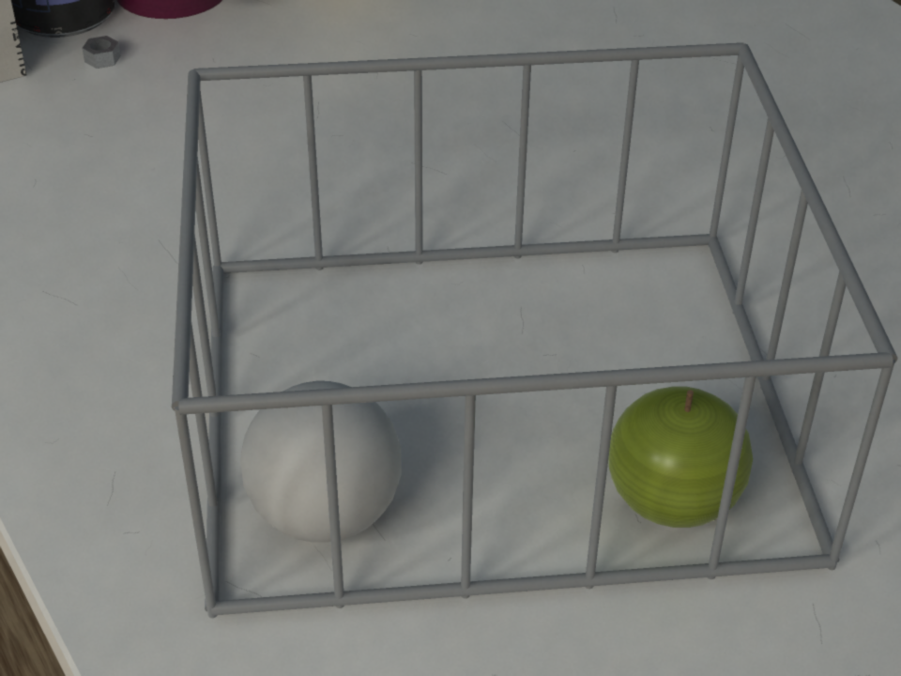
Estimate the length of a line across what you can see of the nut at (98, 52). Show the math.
Physical span ~ 2.1 cm
Endpoints: (84, 55), (119, 49)
Apparent span = sqrt((119 - 84)**2 + (55 - 49)**2) = 36 px
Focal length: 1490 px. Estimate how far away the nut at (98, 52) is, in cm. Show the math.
Distance = focal length * physical span / apparent span = 1490 * 2.1 / 36 = 86.9 cm
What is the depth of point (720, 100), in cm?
88.1
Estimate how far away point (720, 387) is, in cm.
70.0
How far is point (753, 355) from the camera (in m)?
0.708
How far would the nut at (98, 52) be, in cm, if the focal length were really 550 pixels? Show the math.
Distance = focal length * physical span / apparent span = 550 * 2.1 / 36 = 32.1 cm
